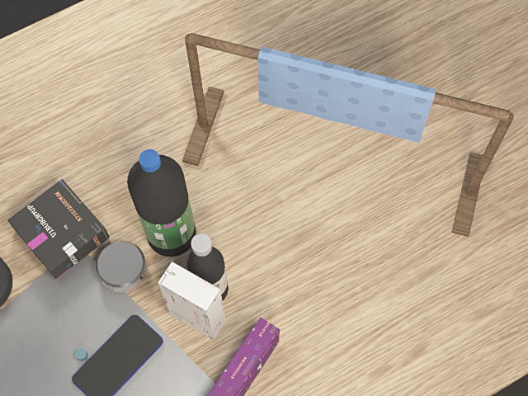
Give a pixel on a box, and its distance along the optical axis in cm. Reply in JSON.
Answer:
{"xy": [58, 228], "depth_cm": 156.7}

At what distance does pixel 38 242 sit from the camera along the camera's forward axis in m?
1.56

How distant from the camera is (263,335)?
1450mm

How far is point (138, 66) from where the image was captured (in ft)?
5.74

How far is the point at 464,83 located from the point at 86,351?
852 millimetres

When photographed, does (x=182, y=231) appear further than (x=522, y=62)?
No

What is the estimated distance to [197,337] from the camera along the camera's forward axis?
5.056 feet

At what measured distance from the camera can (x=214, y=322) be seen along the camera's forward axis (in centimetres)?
146.5

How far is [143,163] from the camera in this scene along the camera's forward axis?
1.32 metres

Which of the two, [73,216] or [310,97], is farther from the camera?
[73,216]

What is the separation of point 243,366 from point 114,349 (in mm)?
238

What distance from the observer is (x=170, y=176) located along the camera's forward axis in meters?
1.37

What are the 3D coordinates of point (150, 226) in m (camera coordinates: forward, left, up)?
(1.471, 0.183, -0.046)

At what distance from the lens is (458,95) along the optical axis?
1.72 metres

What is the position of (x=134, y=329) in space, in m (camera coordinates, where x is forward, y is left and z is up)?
(1.536, 0.218, -0.222)

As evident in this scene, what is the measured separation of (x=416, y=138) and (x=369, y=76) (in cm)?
15.6

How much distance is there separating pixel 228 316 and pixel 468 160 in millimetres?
518

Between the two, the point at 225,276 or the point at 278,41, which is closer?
the point at 225,276
